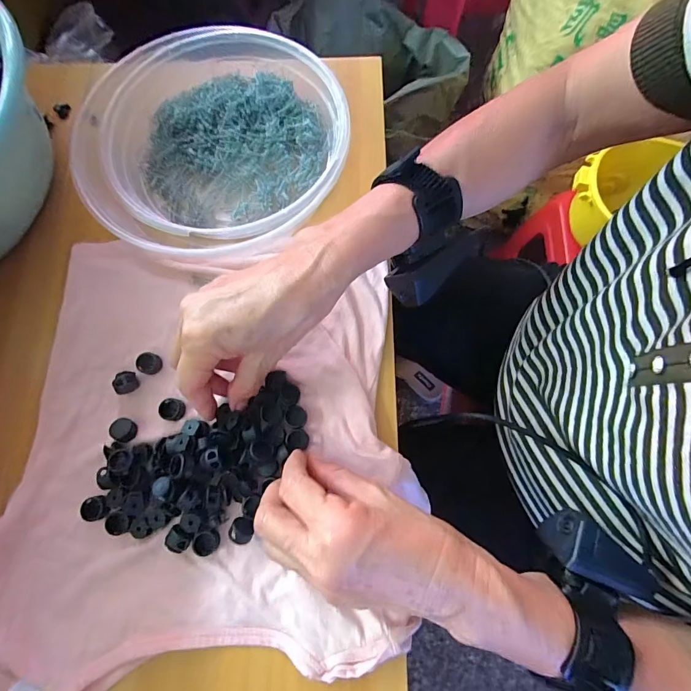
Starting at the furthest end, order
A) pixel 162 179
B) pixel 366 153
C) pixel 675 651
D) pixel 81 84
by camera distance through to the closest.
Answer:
1. pixel 366 153
2. pixel 81 84
3. pixel 162 179
4. pixel 675 651

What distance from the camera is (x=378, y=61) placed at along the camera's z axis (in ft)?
1.318

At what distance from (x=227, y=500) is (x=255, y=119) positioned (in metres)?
0.327

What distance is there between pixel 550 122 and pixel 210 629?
1.325 feet

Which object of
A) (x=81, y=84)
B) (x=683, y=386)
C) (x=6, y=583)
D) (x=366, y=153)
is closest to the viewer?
(x=683, y=386)

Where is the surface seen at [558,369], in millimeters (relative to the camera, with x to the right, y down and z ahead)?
(171, 19, 310)

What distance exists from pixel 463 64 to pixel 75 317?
703 millimetres

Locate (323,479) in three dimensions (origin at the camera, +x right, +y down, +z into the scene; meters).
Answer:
(-0.015, 0.088, 0.254)

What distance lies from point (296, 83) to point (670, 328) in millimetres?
355

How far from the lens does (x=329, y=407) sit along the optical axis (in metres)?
0.302

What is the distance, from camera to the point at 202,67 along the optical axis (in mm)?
358

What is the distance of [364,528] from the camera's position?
0.667 feet

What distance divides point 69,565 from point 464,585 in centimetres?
27.0

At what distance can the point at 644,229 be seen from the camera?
0.802 feet

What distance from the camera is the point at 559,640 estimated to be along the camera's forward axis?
8.32 inches

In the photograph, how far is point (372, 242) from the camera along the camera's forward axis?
0.240 m

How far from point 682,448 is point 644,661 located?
0.423 feet

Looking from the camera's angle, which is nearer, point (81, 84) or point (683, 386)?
point (683, 386)

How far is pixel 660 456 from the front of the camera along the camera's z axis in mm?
208

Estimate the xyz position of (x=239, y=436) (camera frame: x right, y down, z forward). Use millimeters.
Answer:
(-77, 65, 279)

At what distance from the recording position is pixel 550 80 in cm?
25.5

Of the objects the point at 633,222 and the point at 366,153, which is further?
the point at 366,153

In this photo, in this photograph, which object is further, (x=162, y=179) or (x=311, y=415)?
(x=162, y=179)
